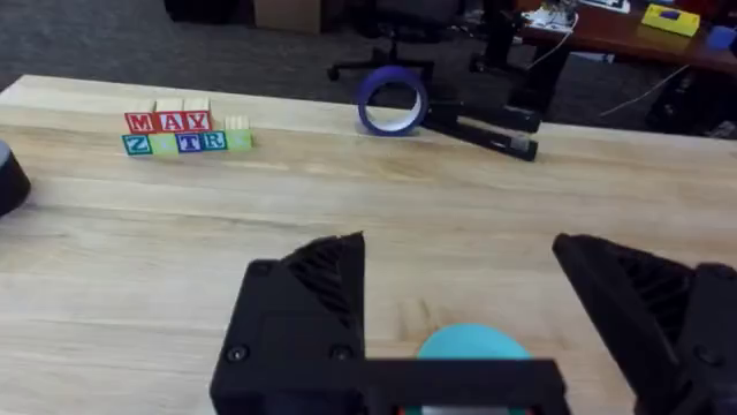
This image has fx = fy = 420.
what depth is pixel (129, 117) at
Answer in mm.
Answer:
495 millimetres
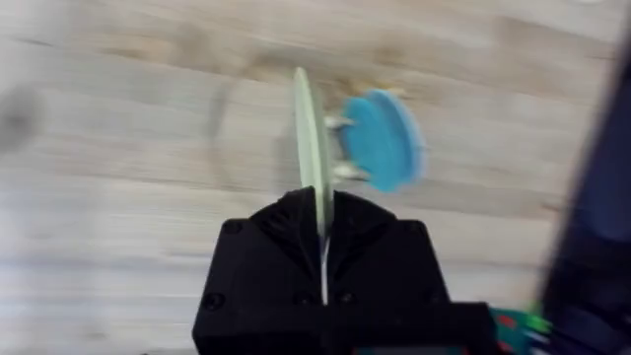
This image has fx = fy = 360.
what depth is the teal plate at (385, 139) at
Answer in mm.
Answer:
356 millimetres
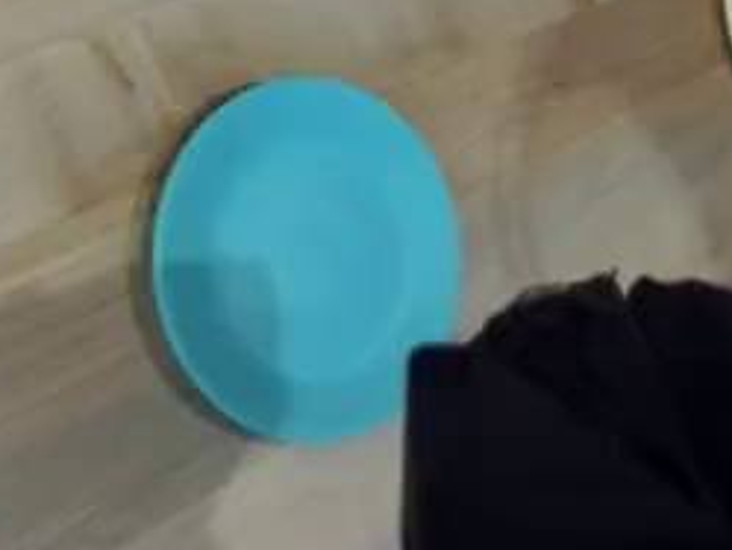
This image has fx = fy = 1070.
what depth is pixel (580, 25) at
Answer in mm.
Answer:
425 millimetres
